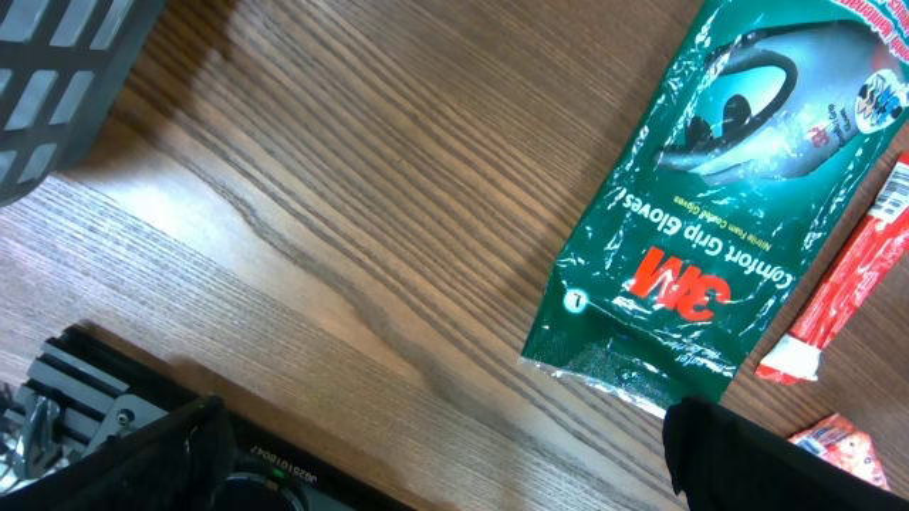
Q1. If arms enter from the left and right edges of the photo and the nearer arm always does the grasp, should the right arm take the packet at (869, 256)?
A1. yes

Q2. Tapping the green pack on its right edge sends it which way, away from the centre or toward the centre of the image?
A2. toward the centre

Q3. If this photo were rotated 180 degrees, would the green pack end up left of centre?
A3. yes

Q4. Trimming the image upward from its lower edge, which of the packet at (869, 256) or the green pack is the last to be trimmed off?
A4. the green pack

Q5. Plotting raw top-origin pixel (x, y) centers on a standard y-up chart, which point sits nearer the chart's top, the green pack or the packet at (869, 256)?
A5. the packet

